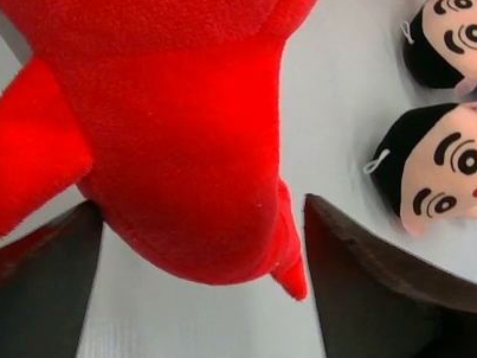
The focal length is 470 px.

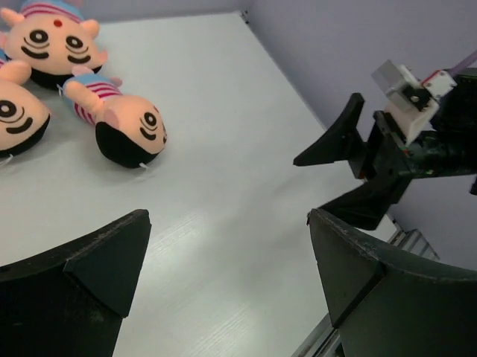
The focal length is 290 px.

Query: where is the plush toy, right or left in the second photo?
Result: Left.
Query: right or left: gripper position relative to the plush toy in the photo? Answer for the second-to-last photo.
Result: Left.
